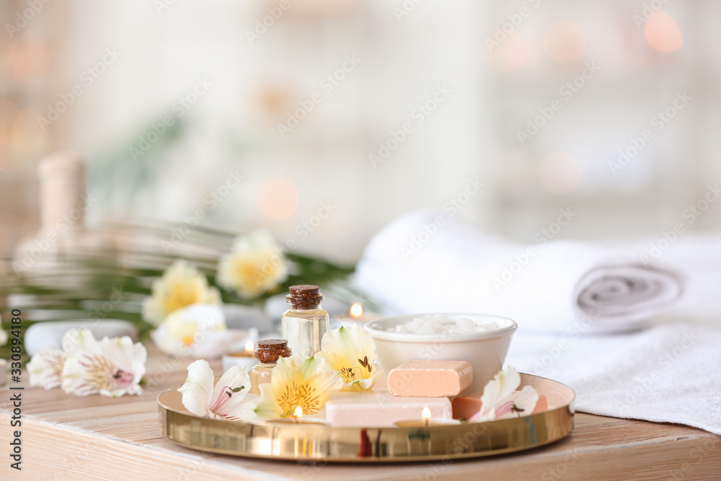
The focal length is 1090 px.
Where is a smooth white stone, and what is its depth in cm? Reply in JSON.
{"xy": [60, 327], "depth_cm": 100.2}
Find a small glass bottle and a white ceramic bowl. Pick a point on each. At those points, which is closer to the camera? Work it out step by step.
Small glass bottle: pixel (304, 320), depth ≈ 82.8 cm
White ceramic bowl: pixel (445, 345), depth ≈ 75.2 cm
Compare the depths: 75.2 < 82.8
Closer: white ceramic bowl
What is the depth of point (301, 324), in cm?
83.0
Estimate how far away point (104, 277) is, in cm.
125.6
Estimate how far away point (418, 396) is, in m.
0.734
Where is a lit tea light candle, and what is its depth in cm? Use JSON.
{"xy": [426, 421], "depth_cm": 70.4}
